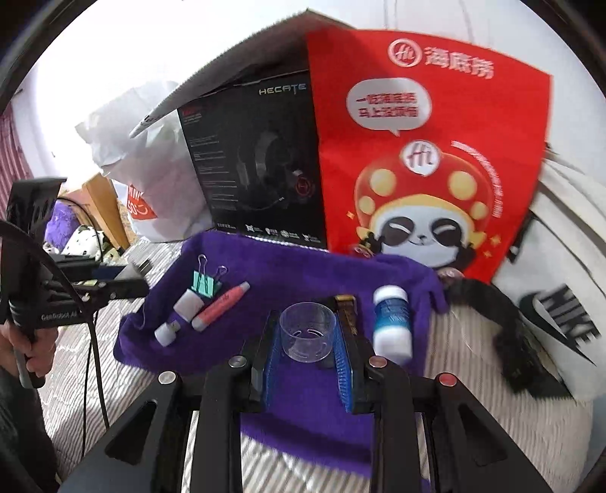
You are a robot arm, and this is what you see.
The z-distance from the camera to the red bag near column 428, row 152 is 174 mm.
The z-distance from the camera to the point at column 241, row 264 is 316 mm.
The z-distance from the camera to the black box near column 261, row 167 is 273 mm.
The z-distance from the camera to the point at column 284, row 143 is 240 mm.
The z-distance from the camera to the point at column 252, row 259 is 311 mm.
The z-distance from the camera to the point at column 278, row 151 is 250 mm.
